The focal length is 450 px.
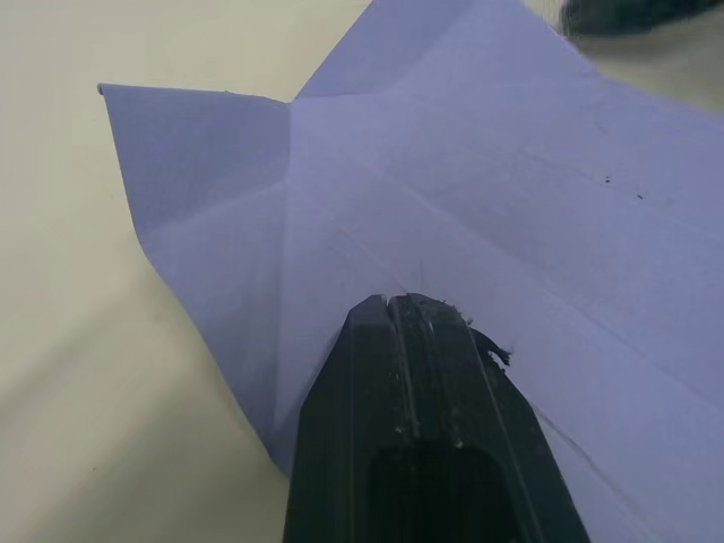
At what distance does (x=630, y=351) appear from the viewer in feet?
0.307

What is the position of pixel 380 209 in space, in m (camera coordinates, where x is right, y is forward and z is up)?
(0.005, 0.121, 0.016)

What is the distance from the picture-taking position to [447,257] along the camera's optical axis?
0.113 meters

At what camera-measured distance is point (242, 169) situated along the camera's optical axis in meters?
0.113

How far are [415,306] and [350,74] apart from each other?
0.315ft

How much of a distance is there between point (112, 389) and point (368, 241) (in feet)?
0.220

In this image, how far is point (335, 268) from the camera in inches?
4.33

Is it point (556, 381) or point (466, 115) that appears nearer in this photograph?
point (556, 381)

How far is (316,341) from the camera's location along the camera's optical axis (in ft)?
0.312

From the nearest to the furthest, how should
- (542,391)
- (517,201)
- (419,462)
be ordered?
(419,462) < (542,391) < (517,201)

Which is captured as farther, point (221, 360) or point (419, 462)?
point (221, 360)

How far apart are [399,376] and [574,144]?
0.344 feet

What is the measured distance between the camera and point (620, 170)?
124 millimetres

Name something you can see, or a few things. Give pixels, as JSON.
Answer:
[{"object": "sheet", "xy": [120, 96]}]

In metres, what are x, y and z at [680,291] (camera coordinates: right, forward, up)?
(0.074, 0.102, -0.005)

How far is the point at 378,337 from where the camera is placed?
0.070 metres

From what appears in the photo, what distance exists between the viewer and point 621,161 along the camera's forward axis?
12.6 centimetres
